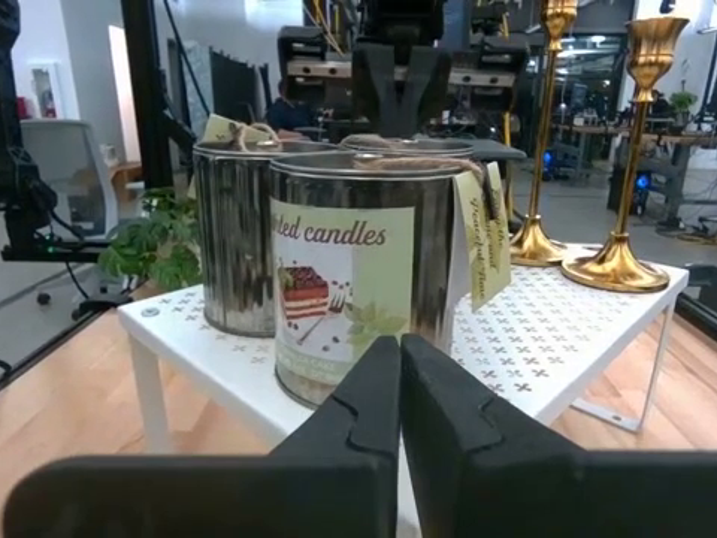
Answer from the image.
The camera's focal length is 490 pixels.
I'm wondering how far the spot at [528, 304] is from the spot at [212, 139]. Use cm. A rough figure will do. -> 20 centimetres
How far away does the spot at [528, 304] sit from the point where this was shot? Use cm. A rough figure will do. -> 29 centimetres
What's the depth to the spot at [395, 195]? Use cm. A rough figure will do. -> 15 centimetres
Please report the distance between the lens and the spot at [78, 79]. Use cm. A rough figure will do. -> 435 centimetres
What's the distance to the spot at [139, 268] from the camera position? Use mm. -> 606 millimetres
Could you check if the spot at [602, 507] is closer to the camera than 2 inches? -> yes
